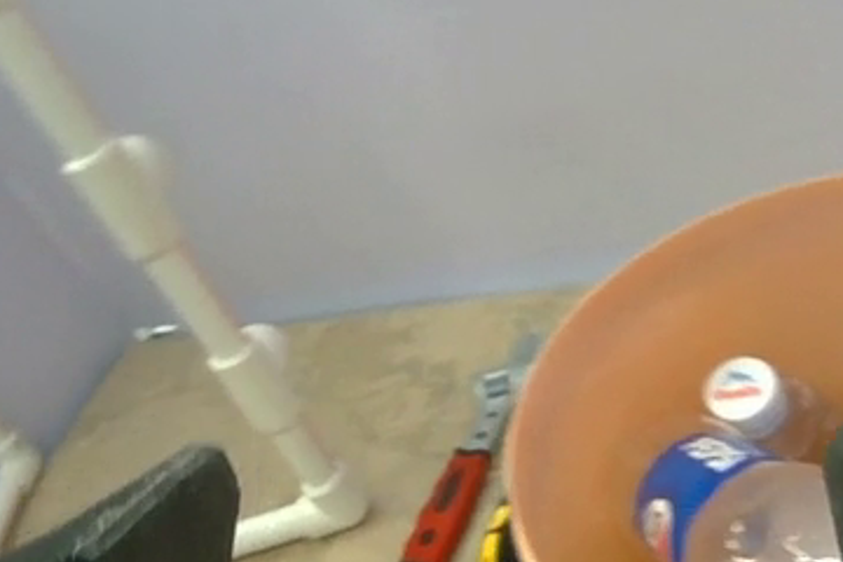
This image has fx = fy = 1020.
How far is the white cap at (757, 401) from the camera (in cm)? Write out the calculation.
Actual size ~ 3.8 cm
Edges: (712, 371), (786, 421)
Apparent size = sqrt((786 - 712)**2 + (421 - 371)**2) = 89 px
Distance from the camera = focal length * actual size / apparent size = 1020 * 3.8 / 89 = 43.6 cm
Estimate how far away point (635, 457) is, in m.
0.442
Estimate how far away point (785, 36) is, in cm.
67.6
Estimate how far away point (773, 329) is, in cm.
45.1
